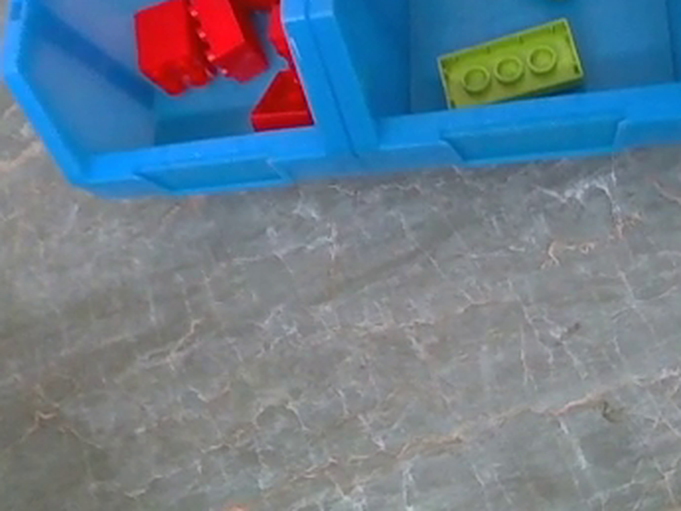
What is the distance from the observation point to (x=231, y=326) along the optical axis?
1.320 ft

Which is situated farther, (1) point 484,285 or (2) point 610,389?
(1) point 484,285

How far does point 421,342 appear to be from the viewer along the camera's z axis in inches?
14.46

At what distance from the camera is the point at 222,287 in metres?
0.409

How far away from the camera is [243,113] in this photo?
1.393ft

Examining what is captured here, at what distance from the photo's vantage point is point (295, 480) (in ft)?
1.223

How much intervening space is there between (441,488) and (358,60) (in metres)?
0.192

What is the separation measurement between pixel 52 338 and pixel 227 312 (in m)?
0.111

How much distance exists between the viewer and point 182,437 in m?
0.397

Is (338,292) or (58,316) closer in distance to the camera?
(338,292)

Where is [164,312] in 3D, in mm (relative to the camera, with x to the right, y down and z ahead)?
(-95, 31, 417)

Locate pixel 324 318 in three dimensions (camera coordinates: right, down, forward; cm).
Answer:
(-0.8, 3.1, 38.6)

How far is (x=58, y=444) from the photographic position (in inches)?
16.55

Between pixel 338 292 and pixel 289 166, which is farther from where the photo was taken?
pixel 338 292

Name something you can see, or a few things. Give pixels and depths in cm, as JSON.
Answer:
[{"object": "blue bins", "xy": [190, 166], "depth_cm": 36.8}]

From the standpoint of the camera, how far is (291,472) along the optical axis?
1.229ft

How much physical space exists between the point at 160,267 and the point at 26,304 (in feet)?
0.297

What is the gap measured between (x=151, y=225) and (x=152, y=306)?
1.83 inches
